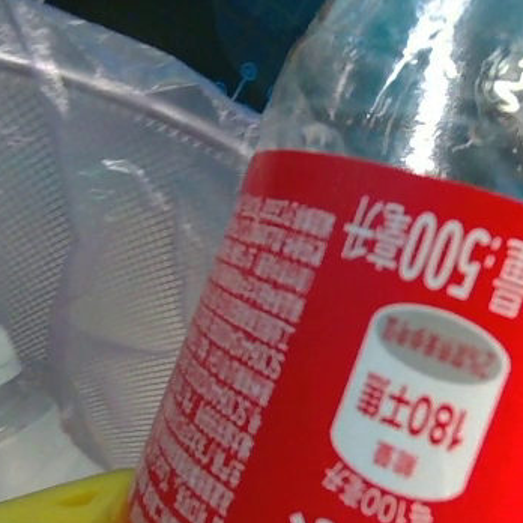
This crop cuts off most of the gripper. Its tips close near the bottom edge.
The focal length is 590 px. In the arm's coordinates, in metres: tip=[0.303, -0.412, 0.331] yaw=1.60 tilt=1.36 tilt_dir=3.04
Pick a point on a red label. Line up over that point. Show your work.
Red label: pixel (459, 420)
Spot straight below the gripper: (327, 502)
Offset right in the picture ≈ -0.018 m, after correcting for the viewing angle (in raw pixels, the point is right of the landing spot)
Offset up in the picture ≈ -0.019 m, after correcting for the viewing angle (in raw pixels, the point is above the landing spot)
Picture right, in the arm's axes = (cos(yaw), sin(yaw)) = (cos(1.60), sin(1.60)) = (-0.029, 1.000)
Picture up, in the arm's axes = (-sin(yaw), cos(yaw)) = (-1.000, -0.029)
Move = offset right × picture right + offset up × picture up = -0.018 × (-0.029, 1.000) + (-0.019) × (-1.000, -0.029) = (0.020, -0.017) m
Goal = tip + move = (0.303, -0.412) + (0.020, -0.017) = (0.323, -0.429) m
Length of the move = √(0.020² + (-0.017)²) = 0.026 m
Lined up before moving (within 0.02 m)? 0.026 ≥ 0.02, so no
